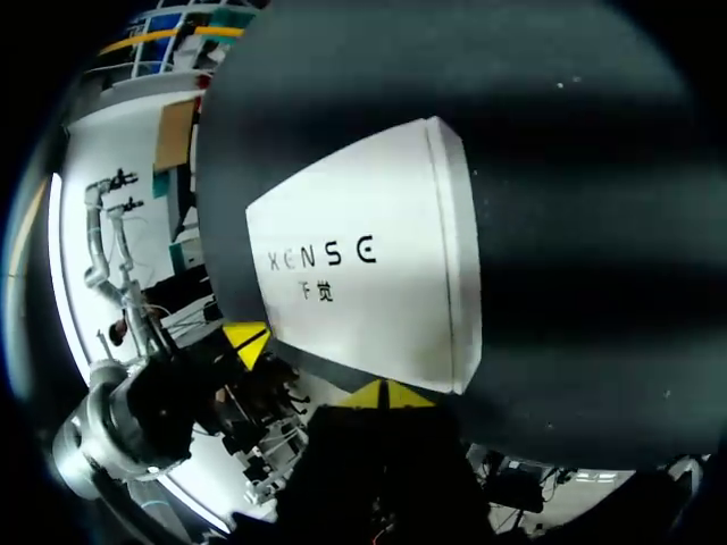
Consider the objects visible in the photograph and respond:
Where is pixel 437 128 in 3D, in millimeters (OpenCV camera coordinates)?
(26, -72, 87)

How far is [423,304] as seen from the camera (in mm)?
118

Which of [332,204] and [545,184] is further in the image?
[332,204]

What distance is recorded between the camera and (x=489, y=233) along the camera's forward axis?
4.90 inches

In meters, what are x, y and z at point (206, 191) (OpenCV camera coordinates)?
(-0.413, -0.236, 0.418)

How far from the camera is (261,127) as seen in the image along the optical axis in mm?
223

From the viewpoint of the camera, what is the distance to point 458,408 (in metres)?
0.177

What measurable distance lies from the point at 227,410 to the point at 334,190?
7.573ft

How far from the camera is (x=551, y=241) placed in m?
0.103

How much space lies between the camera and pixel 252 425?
1.893 m

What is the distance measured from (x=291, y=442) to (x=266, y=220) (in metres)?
3.939

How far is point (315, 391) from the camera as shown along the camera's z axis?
2.065 meters

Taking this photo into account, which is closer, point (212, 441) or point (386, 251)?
point (386, 251)

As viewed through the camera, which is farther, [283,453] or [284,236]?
[283,453]

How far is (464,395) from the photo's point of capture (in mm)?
169

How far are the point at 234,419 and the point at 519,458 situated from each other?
7.801 ft

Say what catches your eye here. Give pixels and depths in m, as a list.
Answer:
- box (364,261): 0.131 m

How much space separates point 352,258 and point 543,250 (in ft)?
0.358
